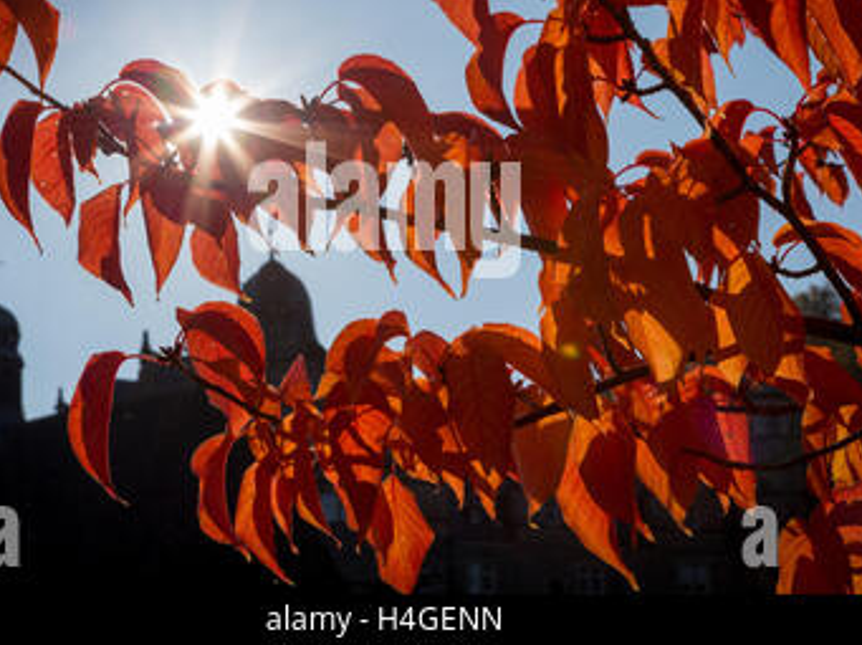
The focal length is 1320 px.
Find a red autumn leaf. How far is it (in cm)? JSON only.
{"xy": [600, 489], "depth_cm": 71.2}
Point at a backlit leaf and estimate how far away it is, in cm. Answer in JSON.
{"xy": [94, 418], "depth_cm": 70.1}
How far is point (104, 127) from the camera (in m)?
0.697
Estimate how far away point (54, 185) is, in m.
0.698
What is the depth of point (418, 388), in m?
0.709
